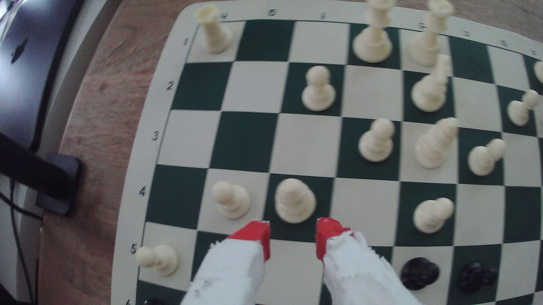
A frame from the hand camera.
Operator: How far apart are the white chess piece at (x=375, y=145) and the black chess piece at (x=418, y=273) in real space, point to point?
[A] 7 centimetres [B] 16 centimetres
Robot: [A] 7 centimetres
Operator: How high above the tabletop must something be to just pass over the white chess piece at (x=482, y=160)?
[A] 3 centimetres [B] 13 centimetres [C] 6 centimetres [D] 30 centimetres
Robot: [A] 3 centimetres
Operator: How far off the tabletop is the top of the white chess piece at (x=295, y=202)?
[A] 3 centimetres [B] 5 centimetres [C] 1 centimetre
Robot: [A] 3 centimetres
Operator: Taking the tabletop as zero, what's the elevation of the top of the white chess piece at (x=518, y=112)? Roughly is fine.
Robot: 3 centimetres
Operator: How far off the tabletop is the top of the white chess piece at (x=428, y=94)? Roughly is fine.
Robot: 4 centimetres
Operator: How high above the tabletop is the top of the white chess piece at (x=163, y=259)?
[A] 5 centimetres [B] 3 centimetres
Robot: [B] 3 centimetres
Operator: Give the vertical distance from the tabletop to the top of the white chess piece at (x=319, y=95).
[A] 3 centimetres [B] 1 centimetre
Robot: [A] 3 centimetres
